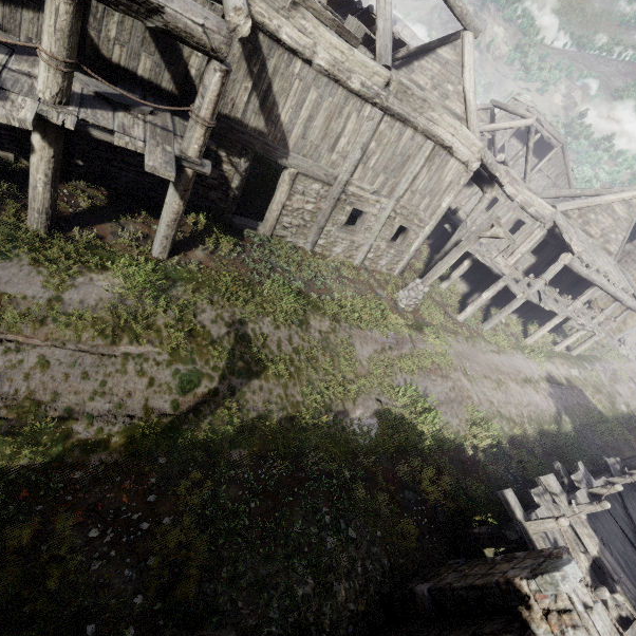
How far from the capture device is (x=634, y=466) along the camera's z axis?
420 inches

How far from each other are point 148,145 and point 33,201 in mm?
2587

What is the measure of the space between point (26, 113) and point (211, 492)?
679 centimetres

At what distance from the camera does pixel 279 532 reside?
19.9 ft

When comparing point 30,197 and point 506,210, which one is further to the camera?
point 506,210

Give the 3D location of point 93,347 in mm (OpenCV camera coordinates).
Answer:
(-4095, 540, 6248)

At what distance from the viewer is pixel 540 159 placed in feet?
120

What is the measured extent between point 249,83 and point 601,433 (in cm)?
2229

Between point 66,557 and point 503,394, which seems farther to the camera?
point 503,394

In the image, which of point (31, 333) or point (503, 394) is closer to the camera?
point (31, 333)

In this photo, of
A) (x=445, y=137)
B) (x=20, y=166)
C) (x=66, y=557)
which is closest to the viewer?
(x=66, y=557)

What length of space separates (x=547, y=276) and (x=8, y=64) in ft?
63.2

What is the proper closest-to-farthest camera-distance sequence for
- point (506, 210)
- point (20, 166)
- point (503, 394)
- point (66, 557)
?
point (66, 557), point (20, 166), point (503, 394), point (506, 210)

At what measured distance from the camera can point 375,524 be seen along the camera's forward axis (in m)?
7.19

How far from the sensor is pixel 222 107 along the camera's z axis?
8641 millimetres

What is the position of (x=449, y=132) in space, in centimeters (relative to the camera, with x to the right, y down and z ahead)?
(436, -612, 1122)

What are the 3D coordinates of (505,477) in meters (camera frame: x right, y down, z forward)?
(6.00, 5.09, 10.59)

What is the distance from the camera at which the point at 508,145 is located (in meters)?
37.2

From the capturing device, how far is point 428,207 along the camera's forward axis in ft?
43.5

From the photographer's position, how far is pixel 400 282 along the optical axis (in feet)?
50.3

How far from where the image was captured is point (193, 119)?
6.71 meters

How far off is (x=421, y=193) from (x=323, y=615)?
41.0 ft

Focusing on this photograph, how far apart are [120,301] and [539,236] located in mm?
18285
